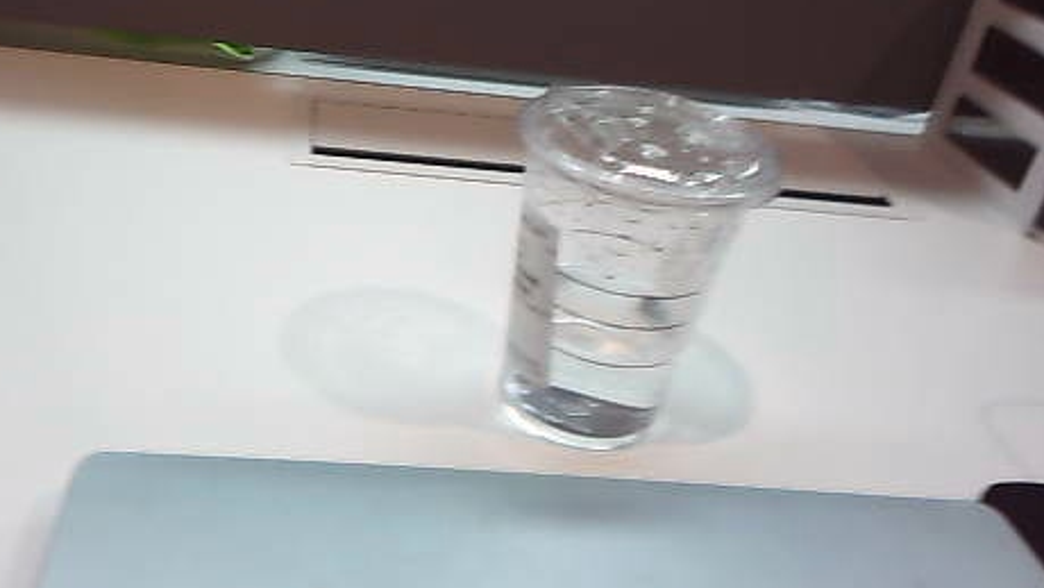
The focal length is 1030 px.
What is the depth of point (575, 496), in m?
0.342
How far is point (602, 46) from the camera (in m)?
0.734
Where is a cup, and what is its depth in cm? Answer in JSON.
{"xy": [643, 180], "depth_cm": 33.1}
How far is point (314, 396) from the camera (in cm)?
40.9
